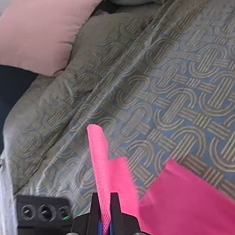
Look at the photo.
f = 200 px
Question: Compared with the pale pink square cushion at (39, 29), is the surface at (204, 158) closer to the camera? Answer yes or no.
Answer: yes

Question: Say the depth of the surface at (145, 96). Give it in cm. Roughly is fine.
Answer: The camera is 40 cm from the surface at (145, 96).

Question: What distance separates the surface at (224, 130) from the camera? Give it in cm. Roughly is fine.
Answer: 25 cm or so.

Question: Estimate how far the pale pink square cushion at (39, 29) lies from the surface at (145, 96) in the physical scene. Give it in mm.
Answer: Somewhere around 520 mm.

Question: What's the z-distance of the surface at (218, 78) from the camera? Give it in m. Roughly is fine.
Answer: Maybe 0.31 m.

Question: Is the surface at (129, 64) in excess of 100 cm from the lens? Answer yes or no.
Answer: no

